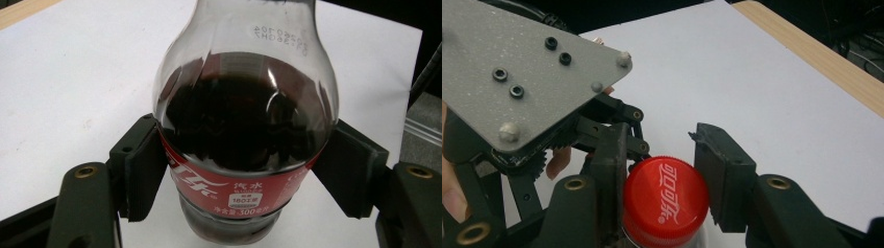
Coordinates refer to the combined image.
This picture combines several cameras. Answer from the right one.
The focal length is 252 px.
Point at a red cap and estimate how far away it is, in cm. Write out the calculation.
Position in the image: (666, 203)
Endpoints: (623, 205), (708, 205)
Size in pixels = 708 − 623 = 85 px
Real size ≈ 2.7 cm
Distance = focal length × real size / size in pixels = 252 × 2.7 / 85 = 8.0 cm
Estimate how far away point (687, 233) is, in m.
0.075
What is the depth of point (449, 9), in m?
0.076
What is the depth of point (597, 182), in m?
0.072
